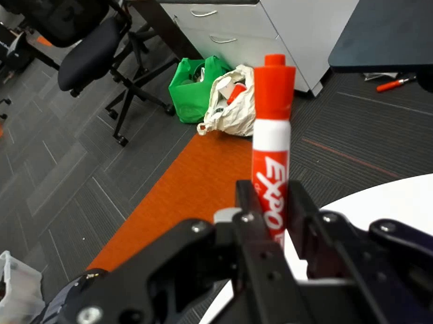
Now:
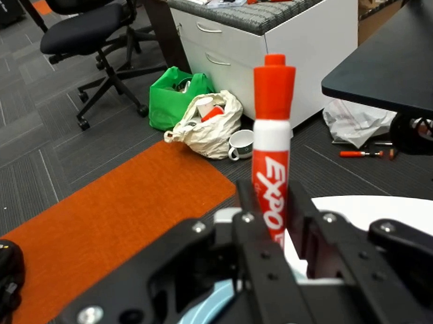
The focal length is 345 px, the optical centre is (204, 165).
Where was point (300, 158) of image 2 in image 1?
[335, 106]
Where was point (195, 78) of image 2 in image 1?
[207, 63]
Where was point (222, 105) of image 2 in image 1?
[242, 81]
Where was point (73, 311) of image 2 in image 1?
on the gripper
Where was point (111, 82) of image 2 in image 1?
[132, 92]
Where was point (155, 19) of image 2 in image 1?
[149, 17]
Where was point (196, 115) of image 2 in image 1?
[221, 98]
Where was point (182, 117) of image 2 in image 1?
[208, 105]
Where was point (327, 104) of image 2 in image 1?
hidden
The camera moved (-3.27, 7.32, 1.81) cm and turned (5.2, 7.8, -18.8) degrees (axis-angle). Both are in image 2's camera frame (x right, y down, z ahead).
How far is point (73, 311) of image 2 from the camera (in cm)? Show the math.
Same point in image 1: it moves with the camera, so can't triangulate
Depth by eye ≈ 8.3 cm
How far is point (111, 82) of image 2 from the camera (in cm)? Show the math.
Same point in image 1: (132, 92)
Lens distortion: small
Corrected for the turn = (132, 92) rotated by (-5.2, -7.8, 18.8) degrees = (107, 95)
Disparity in y = 95 - 82 = 13 px
Pixels from centre = 95 - 165 = -70 px
Depth = (focal length * move down - pixels from centre * move ahead) / disparity = (345 * 7.32 - (-70) * 1.81) / 13 = (2525.4 - (-126.7)) / 13 = 2652.1 / 13 = 204.0 cm
